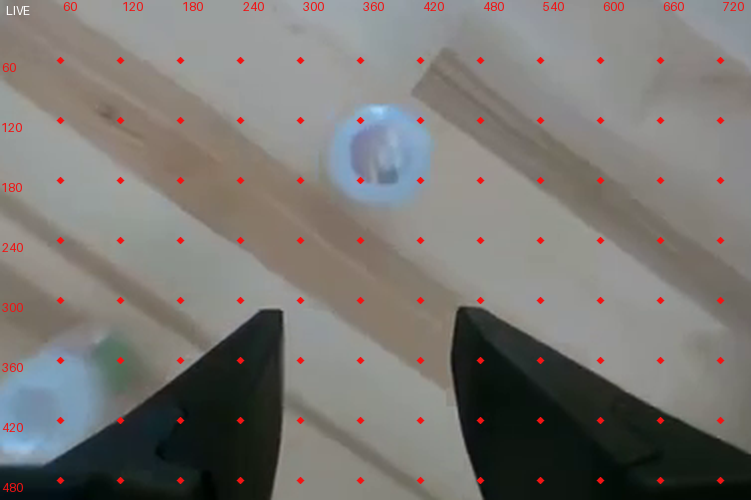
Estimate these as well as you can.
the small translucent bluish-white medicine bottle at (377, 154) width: 4 cm
